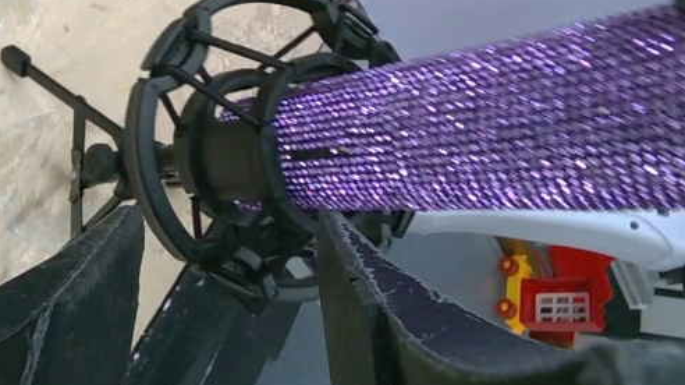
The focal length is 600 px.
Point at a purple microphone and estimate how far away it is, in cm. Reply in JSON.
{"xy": [648, 109], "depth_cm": 11.0}
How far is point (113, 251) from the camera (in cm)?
11.3
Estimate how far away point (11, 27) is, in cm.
40.3
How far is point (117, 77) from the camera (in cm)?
45.9
